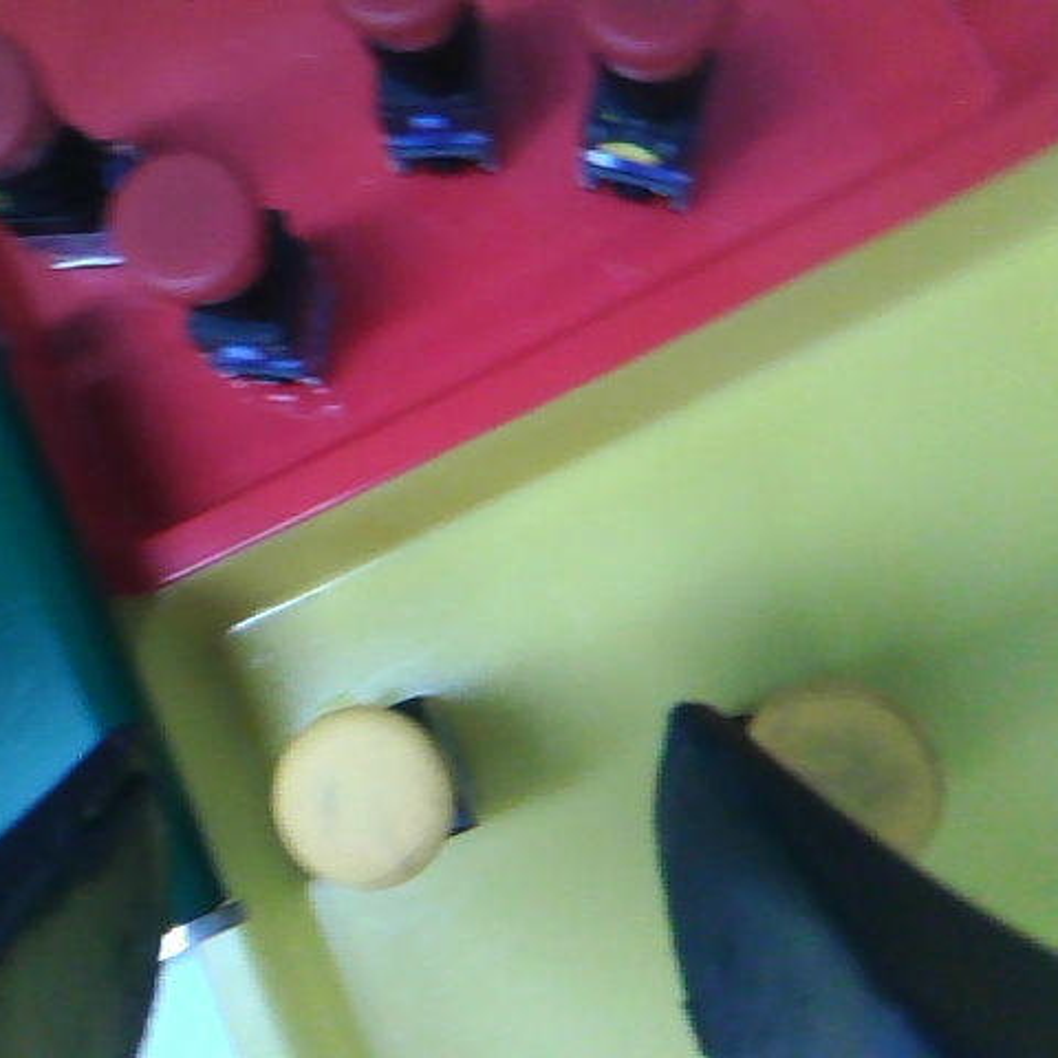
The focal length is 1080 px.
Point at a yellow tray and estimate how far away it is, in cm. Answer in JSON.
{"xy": [854, 479], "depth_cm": 29.6}
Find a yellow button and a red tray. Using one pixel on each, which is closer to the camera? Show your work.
Yellow button: at (364, 792), depth ≈ 22.9 cm
Red tray: at (497, 292), depth ≈ 31.9 cm
Comparison: 22.9 < 31.9
Closer: yellow button
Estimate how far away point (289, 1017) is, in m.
0.273
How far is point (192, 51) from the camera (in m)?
0.350
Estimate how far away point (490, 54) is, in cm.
33.3
